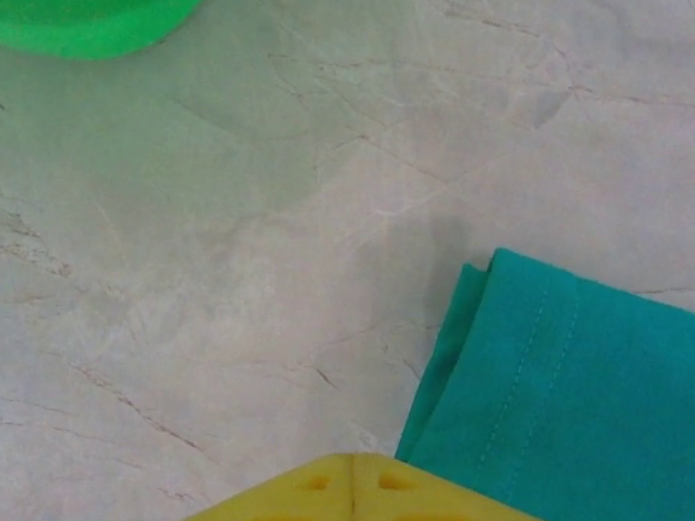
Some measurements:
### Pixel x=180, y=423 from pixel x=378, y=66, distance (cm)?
10.7

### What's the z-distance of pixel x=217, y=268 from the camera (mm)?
148

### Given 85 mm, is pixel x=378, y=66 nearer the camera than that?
No.

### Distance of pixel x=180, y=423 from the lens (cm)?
14.8

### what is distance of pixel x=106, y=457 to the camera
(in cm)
15.1

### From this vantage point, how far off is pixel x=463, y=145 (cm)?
14.1

